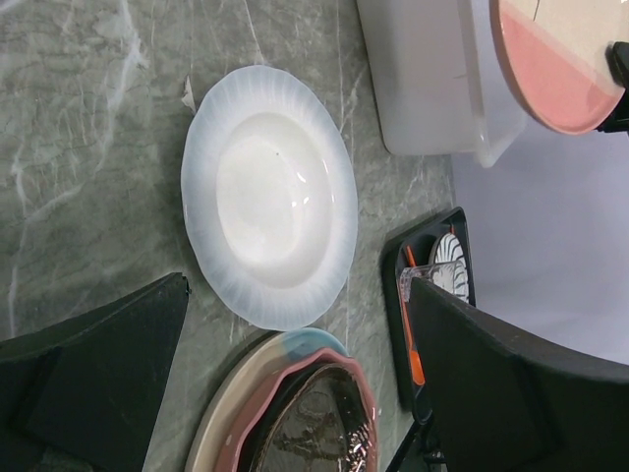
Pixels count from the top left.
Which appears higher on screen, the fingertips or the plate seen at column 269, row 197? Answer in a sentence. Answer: In the camera image, the plate seen at column 269, row 197 appears higher than the fingertips.
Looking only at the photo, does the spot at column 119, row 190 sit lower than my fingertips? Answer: No.
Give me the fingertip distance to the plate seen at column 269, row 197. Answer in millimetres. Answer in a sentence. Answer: Right now, the plate seen at column 269, row 197 is 156 mm from the gripper tips.
